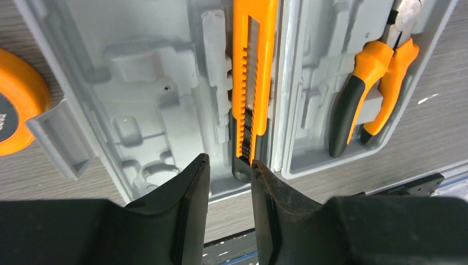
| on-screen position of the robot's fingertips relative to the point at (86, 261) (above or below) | Above. |
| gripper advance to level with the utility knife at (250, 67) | 2 in. |
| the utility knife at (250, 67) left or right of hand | Right. |
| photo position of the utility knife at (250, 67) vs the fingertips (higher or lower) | Higher. |
